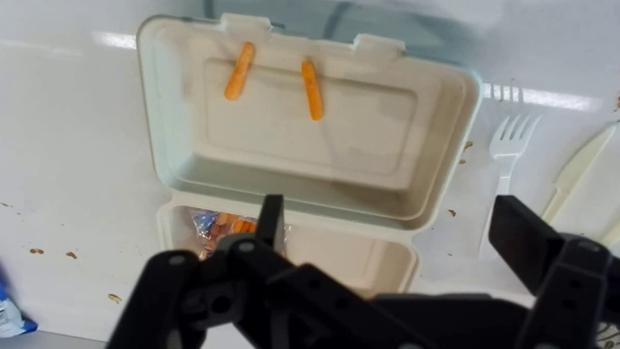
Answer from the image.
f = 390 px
> Is the countertop at column 68, row 154 farther from the camera than the point at column 500, row 91, or is it the other way around?
Options: the countertop at column 68, row 154 | the point at column 500, row 91
the countertop at column 68, row 154
> Please verify whether the lens is less than 80 cm from the point at column 80, row 139.
Options: Yes | No
Yes
> If you measured straight from the point at column 80, row 139 to the point at column 349, row 16 with a ruler, what would you get?
Options: 12.4 cm | 39.2 cm | 18.2 cm | 26.7 cm
26.7 cm
> Need depth of the point at column 349, row 16 from the camera.
Options: 47.8 cm | 25.5 cm
25.5 cm
> depth from camera for the point at column 202, row 167
Options: 33.3 cm | 21.2 cm
33.3 cm
